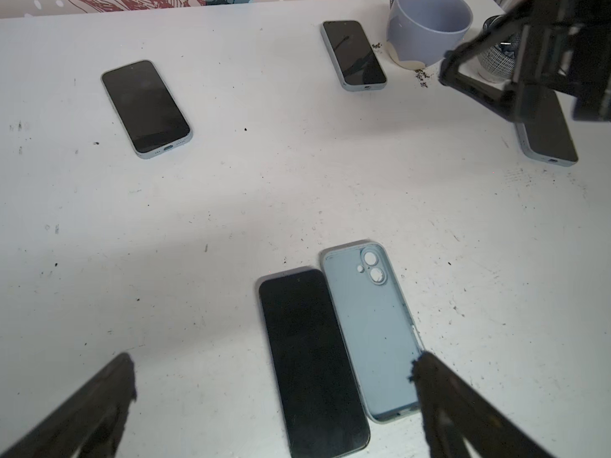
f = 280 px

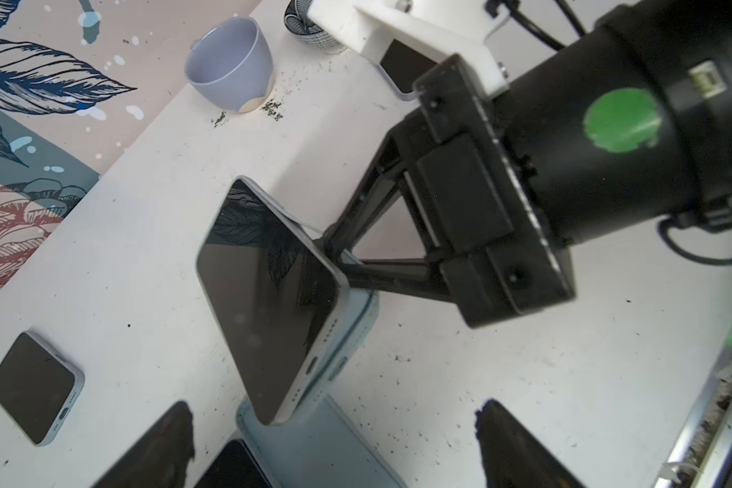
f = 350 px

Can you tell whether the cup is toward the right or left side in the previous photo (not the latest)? Right.
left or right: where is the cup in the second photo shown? Left.
